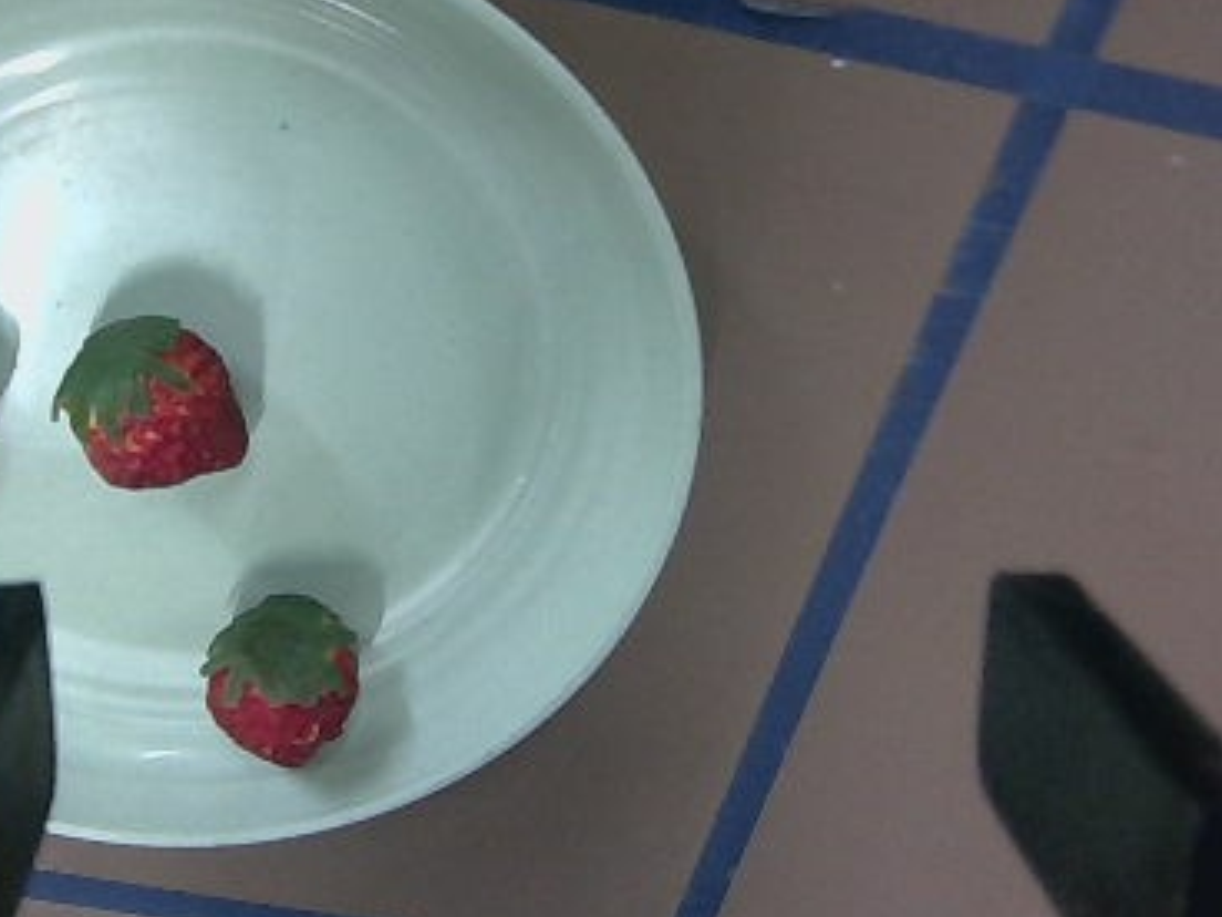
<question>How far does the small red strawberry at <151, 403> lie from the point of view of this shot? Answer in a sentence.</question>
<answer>The depth is 28 centimetres.</answer>
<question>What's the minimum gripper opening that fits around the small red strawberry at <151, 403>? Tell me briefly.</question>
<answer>Somewhere near 3 centimetres.</answer>
